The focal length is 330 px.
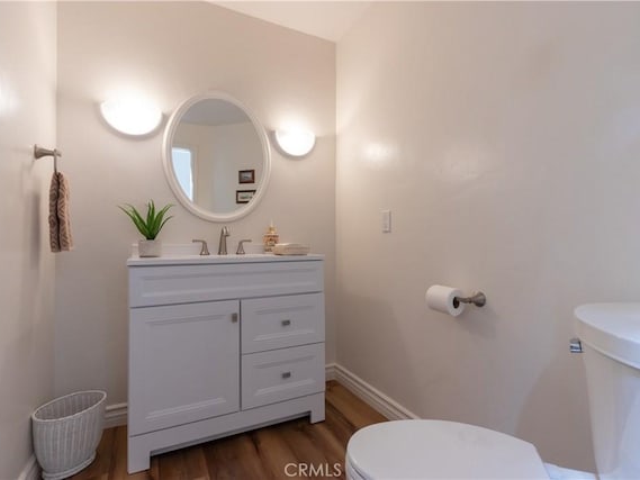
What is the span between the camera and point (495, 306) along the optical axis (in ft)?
3.91

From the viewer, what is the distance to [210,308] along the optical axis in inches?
59.1

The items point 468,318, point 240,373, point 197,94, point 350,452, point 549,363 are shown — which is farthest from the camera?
point 197,94

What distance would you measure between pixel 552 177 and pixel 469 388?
0.84m

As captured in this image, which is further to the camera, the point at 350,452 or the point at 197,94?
the point at 197,94

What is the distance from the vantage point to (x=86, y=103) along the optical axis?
5.54 ft

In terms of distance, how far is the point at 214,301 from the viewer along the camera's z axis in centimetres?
151

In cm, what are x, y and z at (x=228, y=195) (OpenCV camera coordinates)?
(-54, -27, 200)

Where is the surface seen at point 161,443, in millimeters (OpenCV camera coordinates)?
(-657, 845, 1415)

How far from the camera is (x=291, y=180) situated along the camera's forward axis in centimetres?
217

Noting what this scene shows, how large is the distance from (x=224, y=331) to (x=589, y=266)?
1.38 m

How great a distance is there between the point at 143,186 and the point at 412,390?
173 cm

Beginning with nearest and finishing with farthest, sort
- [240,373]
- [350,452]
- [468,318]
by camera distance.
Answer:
[350,452]
[468,318]
[240,373]

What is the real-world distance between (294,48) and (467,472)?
2.35m

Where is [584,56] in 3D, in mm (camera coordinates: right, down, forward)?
(756, -524, 921)

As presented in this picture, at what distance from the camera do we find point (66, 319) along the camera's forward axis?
165 centimetres

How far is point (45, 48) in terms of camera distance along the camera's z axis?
149 cm

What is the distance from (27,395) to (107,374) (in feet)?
1.45

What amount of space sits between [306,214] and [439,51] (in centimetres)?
119

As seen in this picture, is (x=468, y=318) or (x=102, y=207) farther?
(x=102, y=207)

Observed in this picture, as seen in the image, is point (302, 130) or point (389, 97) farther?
point (302, 130)

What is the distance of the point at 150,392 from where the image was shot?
1392 millimetres

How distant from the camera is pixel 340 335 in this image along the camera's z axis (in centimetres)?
226
